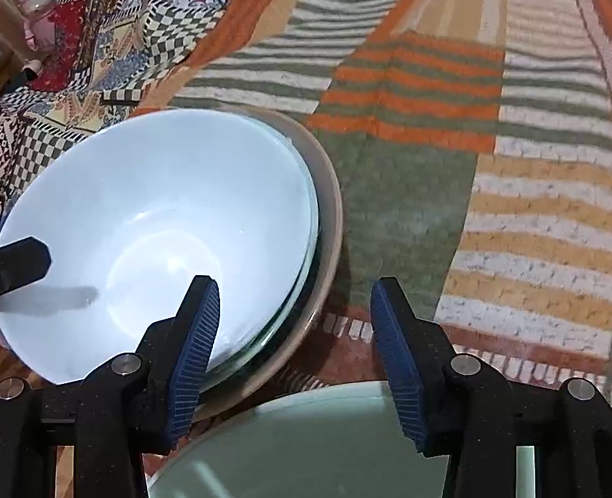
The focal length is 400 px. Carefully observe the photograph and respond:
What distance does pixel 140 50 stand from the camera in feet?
1.572

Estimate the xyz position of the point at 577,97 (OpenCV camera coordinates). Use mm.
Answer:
(171, -87, 196)

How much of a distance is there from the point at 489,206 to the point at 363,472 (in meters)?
0.133

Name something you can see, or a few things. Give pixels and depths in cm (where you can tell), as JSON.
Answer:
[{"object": "pale green glass plate", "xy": [322, 495]}, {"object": "beige plate", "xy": [326, 229], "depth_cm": 14.5}]

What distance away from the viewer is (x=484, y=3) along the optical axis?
289 millimetres

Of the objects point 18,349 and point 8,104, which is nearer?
point 18,349

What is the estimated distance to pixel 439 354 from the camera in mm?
88

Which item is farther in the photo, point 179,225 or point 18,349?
point 179,225

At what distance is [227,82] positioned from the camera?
0.283 metres

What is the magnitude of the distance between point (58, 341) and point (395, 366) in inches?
5.31

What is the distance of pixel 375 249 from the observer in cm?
18.8

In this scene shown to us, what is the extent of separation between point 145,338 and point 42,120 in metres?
0.534

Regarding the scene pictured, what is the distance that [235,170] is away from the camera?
6.81 inches

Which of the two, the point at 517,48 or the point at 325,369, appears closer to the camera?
the point at 325,369

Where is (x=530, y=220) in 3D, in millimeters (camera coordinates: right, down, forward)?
(107, -10, 170)

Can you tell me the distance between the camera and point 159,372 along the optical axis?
3.11 inches

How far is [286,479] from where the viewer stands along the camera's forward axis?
0.431ft

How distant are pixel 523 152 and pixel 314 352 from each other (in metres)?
0.149
